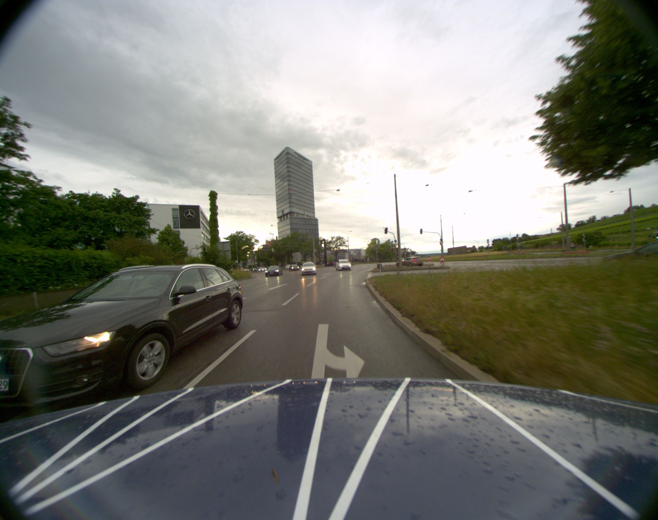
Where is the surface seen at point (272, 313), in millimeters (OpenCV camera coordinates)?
(-1938, 1683, 7699)

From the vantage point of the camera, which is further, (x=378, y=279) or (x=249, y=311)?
(x=378, y=279)

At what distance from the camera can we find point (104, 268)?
15818 millimetres

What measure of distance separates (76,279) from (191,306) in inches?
629

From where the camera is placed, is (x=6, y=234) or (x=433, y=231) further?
(x=433, y=231)

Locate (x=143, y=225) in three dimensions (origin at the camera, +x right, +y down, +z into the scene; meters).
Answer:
(-26.53, -5.25, 32.86)

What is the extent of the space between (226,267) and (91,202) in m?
24.4

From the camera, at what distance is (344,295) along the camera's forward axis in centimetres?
1071

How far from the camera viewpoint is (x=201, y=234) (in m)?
74.0

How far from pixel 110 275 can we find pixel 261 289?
35.9 ft

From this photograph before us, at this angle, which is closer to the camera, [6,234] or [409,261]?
[6,234]

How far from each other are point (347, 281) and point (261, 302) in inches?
337

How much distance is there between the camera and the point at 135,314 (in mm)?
3083

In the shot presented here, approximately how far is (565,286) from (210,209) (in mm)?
34180

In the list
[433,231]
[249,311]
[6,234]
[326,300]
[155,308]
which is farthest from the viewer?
[433,231]

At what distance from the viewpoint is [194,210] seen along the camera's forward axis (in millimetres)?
74156

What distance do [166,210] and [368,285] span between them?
79.7 m

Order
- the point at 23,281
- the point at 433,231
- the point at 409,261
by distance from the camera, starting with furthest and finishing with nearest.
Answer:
1. the point at 433,231
2. the point at 409,261
3. the point at 23,281

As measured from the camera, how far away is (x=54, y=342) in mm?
2462

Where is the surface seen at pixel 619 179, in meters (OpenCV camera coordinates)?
(7.61, -2.18, 6.08)

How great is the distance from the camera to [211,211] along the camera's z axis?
102 feet

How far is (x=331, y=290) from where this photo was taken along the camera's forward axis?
12.4m

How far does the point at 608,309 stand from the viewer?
3423 millimetres
